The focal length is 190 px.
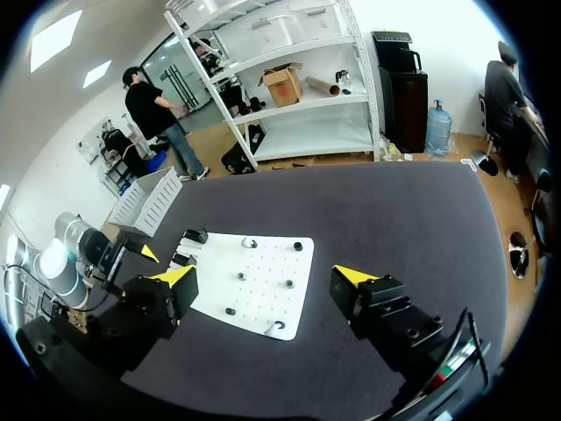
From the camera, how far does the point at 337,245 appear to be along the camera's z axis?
10.52 inches

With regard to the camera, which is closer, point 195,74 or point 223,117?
point 195,74

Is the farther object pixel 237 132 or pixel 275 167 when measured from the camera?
pixel 275 167

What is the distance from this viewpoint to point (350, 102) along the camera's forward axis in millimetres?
1024

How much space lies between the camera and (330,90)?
1070mm

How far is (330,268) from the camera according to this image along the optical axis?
247 millimetres

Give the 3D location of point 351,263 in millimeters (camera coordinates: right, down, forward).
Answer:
(118, 84, 239)

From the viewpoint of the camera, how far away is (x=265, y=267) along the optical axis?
0.283 meters

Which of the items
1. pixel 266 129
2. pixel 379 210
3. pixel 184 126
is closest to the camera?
pixel 379 210

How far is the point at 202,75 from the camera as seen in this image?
110.5cm

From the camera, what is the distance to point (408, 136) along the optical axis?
1.095 meters

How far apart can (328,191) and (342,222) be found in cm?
7.7

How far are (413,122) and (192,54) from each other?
173.1cm

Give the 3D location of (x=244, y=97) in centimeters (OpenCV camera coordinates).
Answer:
(-24.6, -103.8, 157.6)

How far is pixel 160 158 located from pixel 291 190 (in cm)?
371.9

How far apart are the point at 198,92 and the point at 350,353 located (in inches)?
155.89

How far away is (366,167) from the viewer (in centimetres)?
34.2

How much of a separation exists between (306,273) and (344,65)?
1.648 m

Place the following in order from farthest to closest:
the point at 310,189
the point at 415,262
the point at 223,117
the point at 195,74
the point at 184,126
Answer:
the point at 184,126 > the point at 223,117 > the point at 195,74 > the point at 310,189 > the point at 415,262

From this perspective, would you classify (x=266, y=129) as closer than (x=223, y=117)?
Yes

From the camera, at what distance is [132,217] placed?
24.87 inches

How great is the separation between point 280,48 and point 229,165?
1.216 meters

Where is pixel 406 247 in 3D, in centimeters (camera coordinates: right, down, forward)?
(20.2, 6.4, 21.4)
